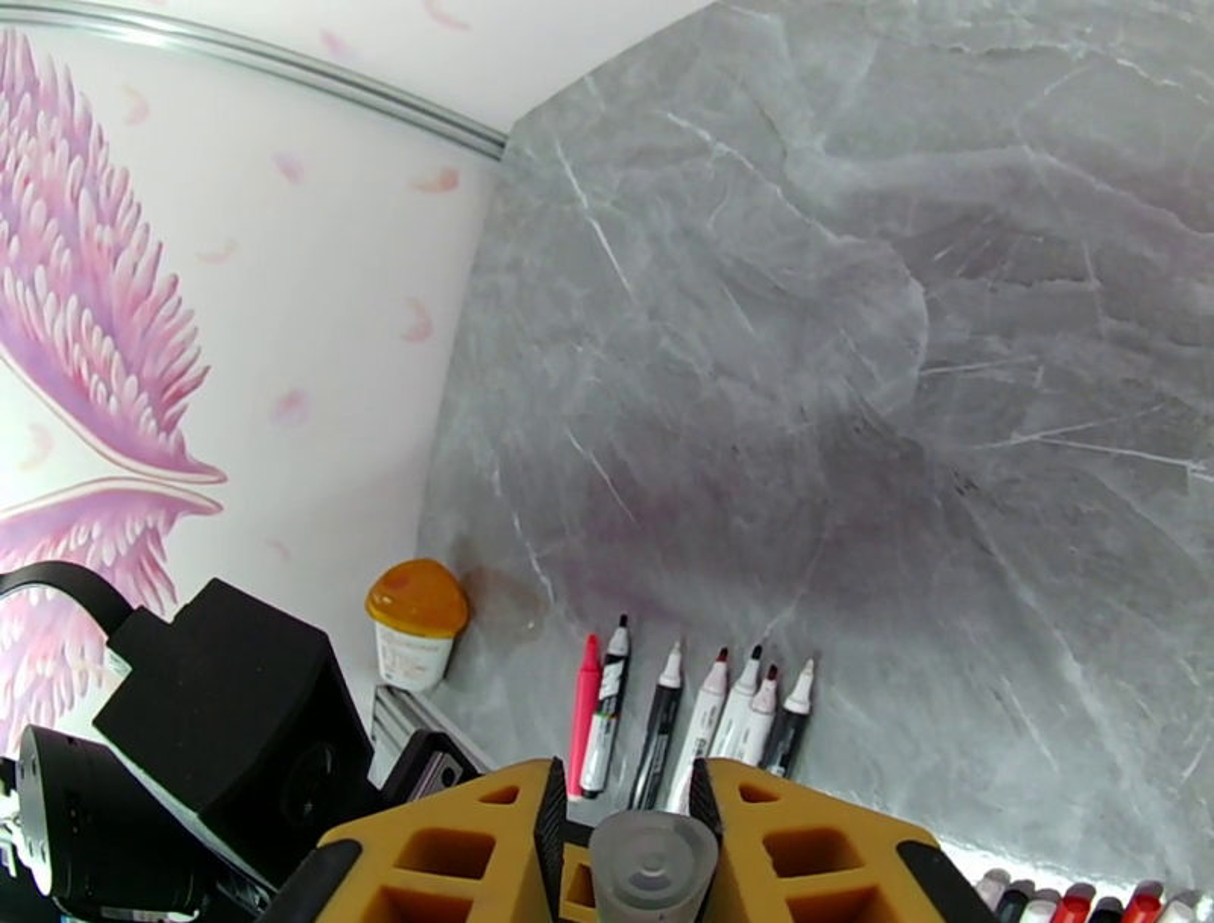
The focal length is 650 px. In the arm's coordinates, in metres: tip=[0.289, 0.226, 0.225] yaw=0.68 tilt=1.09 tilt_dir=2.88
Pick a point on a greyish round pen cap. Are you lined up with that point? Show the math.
Greyish round pen cap: at (653, 866)
Where the gripper would land, going straight down: (1010, 681)
Gap right in the picture: about 0.016 m (measured in the arm's xy plane; from this camera angle, the point appears left of the landing spot)
Gap up in the picture: about -0.008 m
Picture right, in the arm's axes = (cos(yaw), sin(yaw)) = (cos(0.68), sin(0.68)) = (0.778, 0.629)
Picture up, in the arm's axes = (-sin(yaw), cos(yaw)) = (-0.629, 0.778)
Move = gap right * picture right + gap up * picture up = 0.016 * (0.778, 0.629) + (-0.008) * (-0.629, 0.778) = (0.017, 0.004) m
Goal = tip + move = (0.289, 0.226) + (0.017, 0.004) = (0.306, 0.230) m
Length of the move = sqrt(0.017^2 + 0.004^2) = 0.017 m
Lined up (within 0.02 m)? 0.017 < 0.02, so yes
